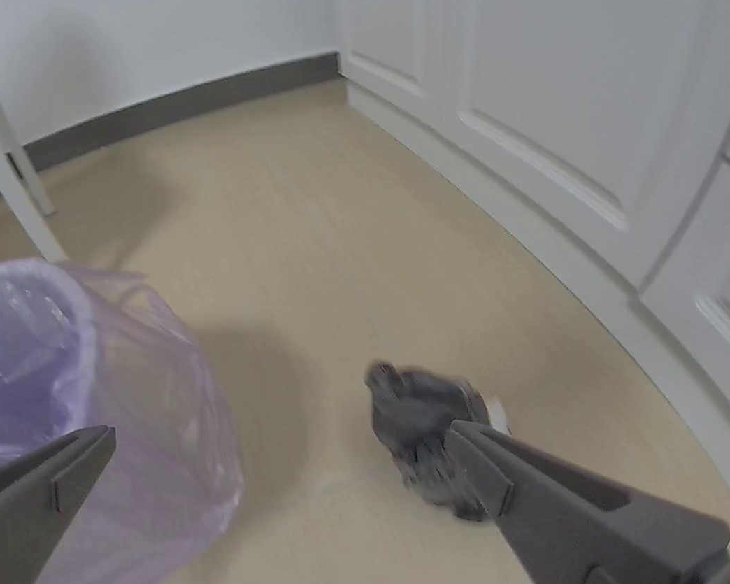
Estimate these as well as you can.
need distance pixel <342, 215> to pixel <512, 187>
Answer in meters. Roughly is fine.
0.27 m

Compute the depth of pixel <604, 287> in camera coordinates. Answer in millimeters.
423 mm

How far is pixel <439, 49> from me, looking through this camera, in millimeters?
496 mm

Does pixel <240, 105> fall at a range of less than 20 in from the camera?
No

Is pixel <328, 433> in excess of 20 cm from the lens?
Yes

